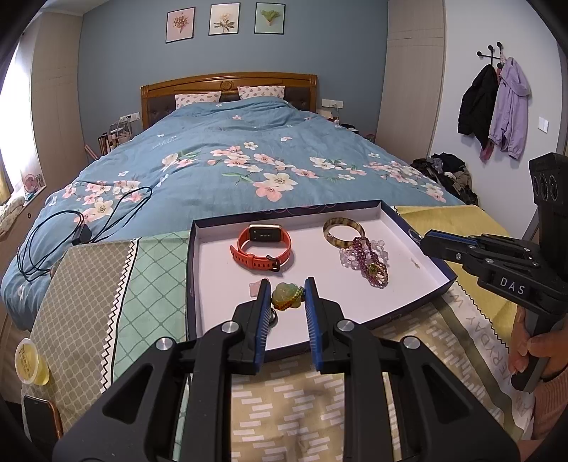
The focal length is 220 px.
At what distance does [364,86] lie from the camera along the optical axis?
201.5 cm

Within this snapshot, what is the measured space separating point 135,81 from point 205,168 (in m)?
2.084

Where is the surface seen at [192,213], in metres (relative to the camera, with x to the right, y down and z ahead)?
(-0.200, -0.033, 0.433)

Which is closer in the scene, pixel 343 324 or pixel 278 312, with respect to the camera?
pixel 343 324

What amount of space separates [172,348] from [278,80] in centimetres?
226.8

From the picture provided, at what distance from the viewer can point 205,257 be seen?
0.256 metres

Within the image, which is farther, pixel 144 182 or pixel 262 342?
pixel 144 182

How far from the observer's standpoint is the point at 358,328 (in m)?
0.076

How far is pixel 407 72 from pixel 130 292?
2.632 meters

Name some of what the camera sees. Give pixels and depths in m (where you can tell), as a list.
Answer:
- orange watch (265,249): 0.275 m
- amber bangle (343,232)
- shallow box lid (408,277): 0.245 m
- purple bead strand (369,261)
- floral bed (231,156): 0.672 m
- yellow-green pendant (286,300): 0.119 m

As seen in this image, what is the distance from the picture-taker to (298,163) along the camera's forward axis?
801mm

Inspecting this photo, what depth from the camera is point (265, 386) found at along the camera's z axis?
0.470 ft

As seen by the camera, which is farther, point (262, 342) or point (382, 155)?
point (382, 155)

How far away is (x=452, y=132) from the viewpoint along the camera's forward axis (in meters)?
1.310

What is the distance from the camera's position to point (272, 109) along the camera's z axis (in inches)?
62.92

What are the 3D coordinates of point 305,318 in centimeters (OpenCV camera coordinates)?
(1.9, 8.7, 19.9)

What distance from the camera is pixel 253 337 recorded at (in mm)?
77

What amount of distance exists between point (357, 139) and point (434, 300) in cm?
113.3
